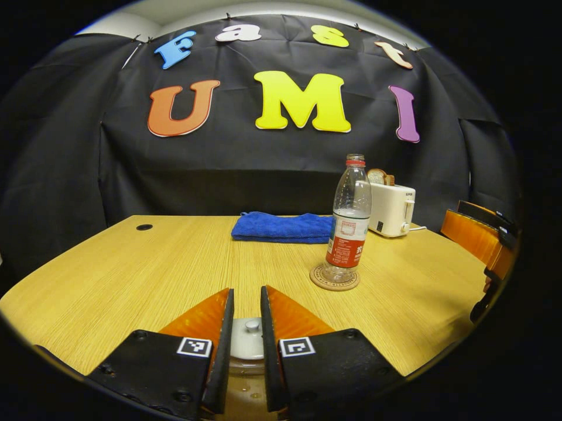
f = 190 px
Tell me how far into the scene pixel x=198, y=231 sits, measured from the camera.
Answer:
47.0 cm
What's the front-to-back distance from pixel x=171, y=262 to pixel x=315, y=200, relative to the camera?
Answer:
34.7 cm
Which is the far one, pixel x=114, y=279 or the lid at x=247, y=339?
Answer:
Pixel x=114, y=279
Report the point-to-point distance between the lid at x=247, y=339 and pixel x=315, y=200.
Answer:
59.3 cm
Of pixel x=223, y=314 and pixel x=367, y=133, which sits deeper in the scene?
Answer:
Pixel x=367, y=133
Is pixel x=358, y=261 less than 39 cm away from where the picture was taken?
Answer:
Yes
